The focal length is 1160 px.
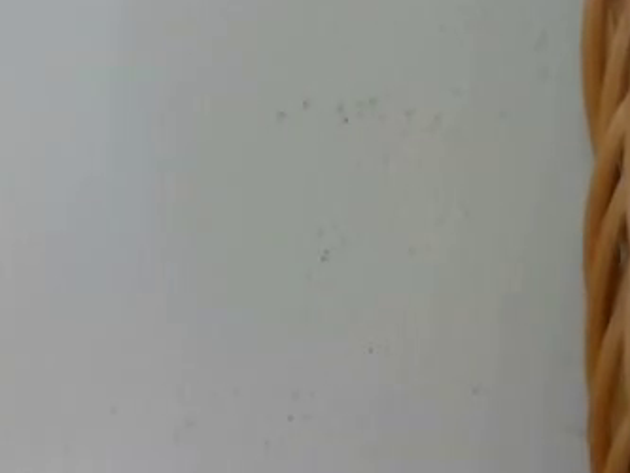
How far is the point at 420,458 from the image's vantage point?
0.180 meters

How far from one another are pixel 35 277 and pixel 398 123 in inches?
2.28

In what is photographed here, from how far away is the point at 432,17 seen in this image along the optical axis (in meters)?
0.178

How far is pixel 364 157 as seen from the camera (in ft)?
0.575

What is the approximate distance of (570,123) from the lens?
18.7 centimetres

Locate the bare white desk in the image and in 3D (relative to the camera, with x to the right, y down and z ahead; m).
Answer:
(182, 252), at (-0.018, 0.002, 0.164)

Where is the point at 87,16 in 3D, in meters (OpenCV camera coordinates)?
(-0.030, -0.029, 0.158)

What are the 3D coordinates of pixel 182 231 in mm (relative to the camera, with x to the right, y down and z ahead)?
(-18, -1, 164)

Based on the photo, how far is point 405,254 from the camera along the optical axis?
178mm

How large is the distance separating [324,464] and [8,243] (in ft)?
0.185

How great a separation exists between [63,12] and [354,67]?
4.3 cm

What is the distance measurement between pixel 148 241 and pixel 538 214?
64 mm

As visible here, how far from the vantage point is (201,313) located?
166mm

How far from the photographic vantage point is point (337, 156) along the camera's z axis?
17.4 cm

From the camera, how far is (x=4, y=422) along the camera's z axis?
0.155m
